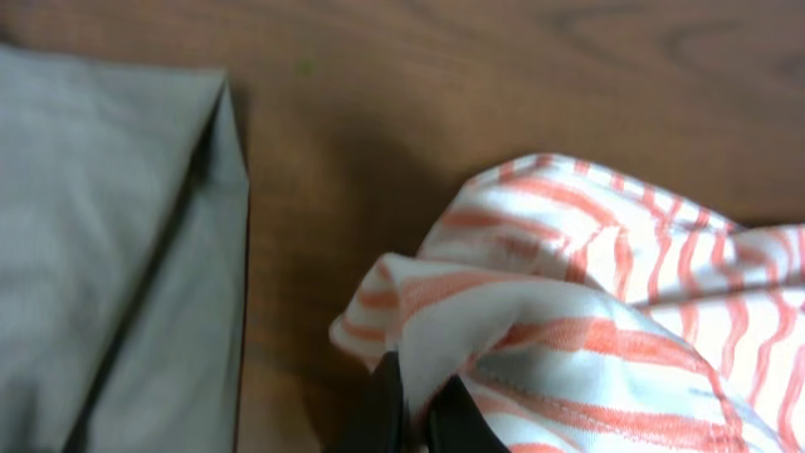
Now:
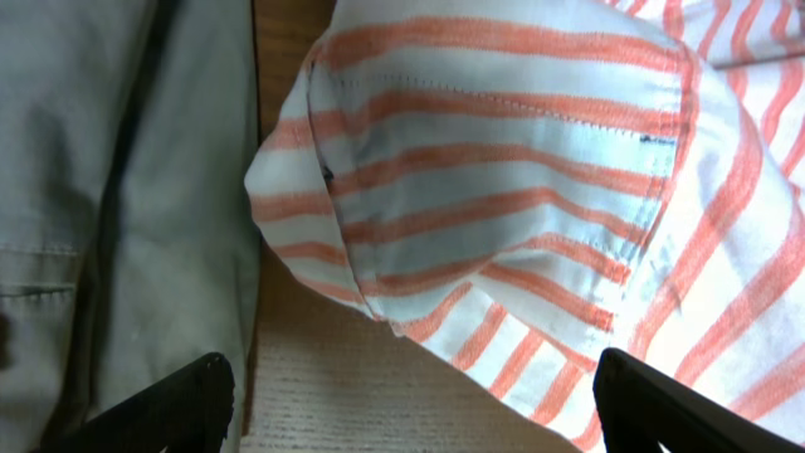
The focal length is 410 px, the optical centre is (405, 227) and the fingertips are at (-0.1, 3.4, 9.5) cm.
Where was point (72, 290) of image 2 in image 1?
out of view
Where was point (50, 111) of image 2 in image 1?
[30, 373]
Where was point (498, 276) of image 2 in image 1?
out of view
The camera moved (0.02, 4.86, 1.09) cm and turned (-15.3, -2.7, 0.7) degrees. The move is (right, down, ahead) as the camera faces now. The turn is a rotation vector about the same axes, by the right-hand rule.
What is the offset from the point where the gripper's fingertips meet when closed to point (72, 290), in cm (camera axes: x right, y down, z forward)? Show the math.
Match in image 1: out of view, so can't triangulate
Estimated depth ≈ 13.5 cm
Right of the camera ≈ -11.2 cm
Down from the camera ≈ 2.1 cm
From the fingertips = (right, down, depth) - fingertips = (-11.2, 2.1, 13.5) - (-0.1, 3.4, 9.5) = (-11.1, -1.3, 4.0) cm
Would the fingertips close on that exact spot? no
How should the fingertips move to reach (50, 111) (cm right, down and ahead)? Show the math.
Match in image 1: (30, 373)
Lens distortion: small
Corrected for the turn = (30, 373) rotated by (15.3, 2.7, -0.7) degrees = (84, 259)
Shift in y = 259 - 111 = 148 px
Pixels from centre = 259 - 227 = 32 px
Depth = (focal length * move down - pixels from centre * move ahead) / shift = (410 * 4.86 - 32 * 1.09) / 148 = (1992.6 - 34.88) / 148 = 1957.72 / 148 = 13.2 cm
Right of the camera ≈ -11.6 cm
Down from the camera ≈ -3.8 cm
From the fingertips = (right, down, depth) - fingertips = (-11.6, -3.8, 13.2) - (-0.1, 3.4, 9.5) = (-11.5, -7.2, 3.7) cm
Would the fingertips close on that exact spot? no
